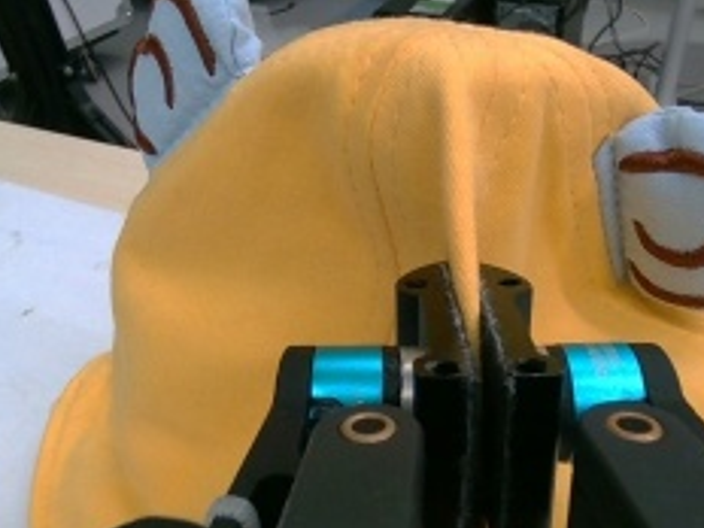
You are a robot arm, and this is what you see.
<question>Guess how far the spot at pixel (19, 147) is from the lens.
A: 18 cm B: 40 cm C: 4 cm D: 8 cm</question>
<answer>B</answer>
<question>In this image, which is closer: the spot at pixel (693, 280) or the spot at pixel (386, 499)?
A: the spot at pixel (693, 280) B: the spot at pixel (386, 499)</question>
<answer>B</answer>
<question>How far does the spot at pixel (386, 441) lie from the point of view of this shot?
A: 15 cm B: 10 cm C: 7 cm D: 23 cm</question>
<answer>C</answer>
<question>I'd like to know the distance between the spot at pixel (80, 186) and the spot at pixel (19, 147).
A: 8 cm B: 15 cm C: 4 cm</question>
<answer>A</answer>
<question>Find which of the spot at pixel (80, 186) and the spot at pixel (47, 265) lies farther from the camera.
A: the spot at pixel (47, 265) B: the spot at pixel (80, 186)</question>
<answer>B</answer>
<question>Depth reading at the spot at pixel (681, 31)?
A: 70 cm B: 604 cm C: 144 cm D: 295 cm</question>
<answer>C</answer>
